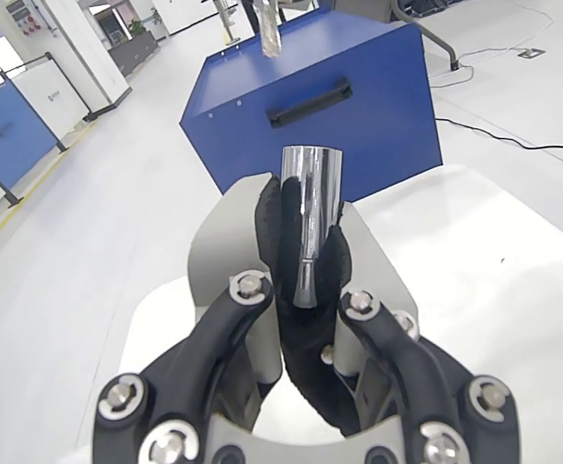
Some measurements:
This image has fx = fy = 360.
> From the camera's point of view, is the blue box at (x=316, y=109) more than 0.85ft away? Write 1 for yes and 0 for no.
1
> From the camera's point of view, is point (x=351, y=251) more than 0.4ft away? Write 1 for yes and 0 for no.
0
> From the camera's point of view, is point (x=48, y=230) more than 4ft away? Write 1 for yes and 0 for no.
1
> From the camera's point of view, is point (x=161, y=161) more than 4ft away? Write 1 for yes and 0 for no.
1
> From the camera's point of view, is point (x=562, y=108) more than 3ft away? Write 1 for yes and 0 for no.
1
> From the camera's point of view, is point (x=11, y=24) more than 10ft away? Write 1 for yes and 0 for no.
1
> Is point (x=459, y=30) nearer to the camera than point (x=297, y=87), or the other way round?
Looking at point (x=297, y=87) and point (x=459, y=30), the camera sits closer to point (x=297, y=87).
